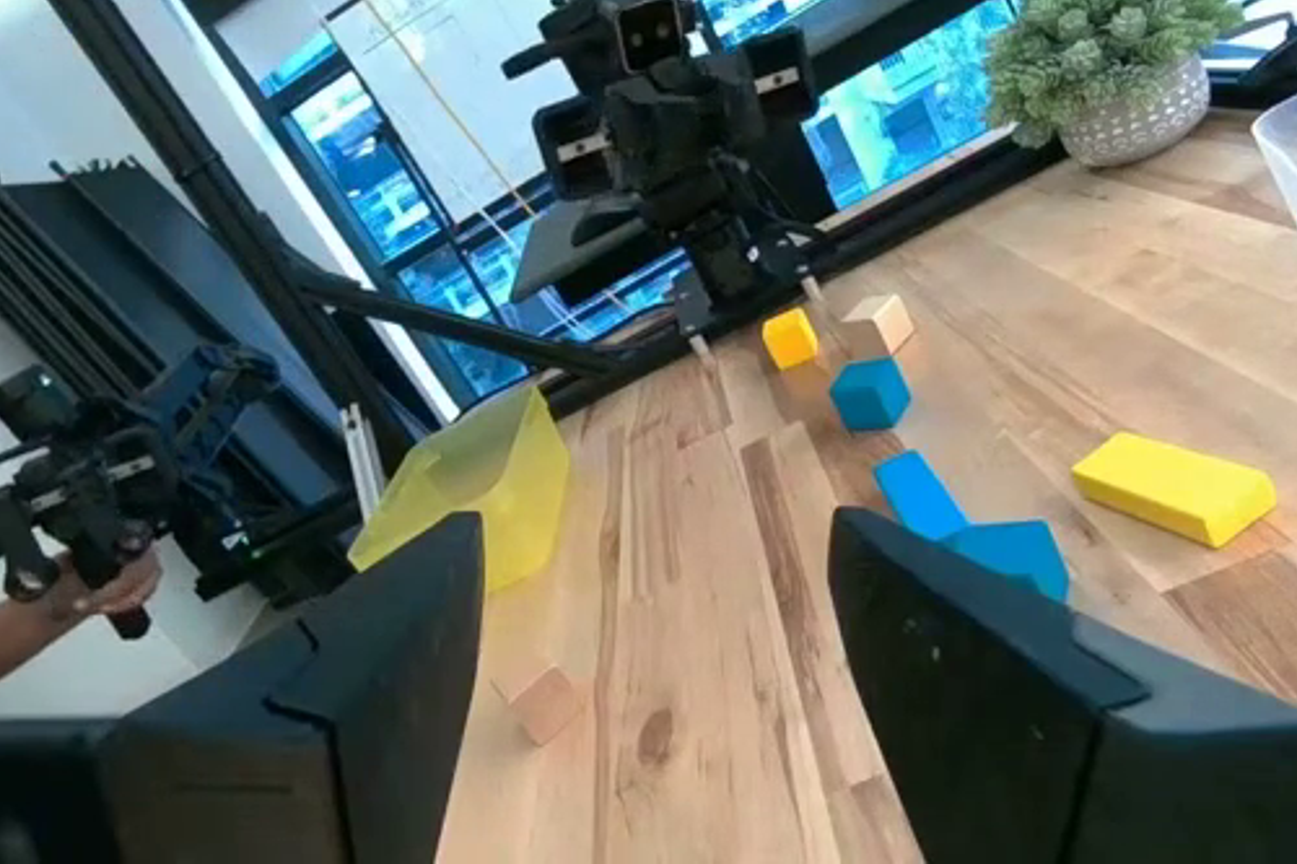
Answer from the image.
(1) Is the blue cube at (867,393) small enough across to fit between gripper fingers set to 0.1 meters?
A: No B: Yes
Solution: B: Yes
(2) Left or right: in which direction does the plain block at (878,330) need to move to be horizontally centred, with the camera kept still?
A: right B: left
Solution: B: left
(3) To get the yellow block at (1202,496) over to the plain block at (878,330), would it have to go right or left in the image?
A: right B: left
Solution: B: left
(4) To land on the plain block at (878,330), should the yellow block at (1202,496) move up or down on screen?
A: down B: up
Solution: B: up
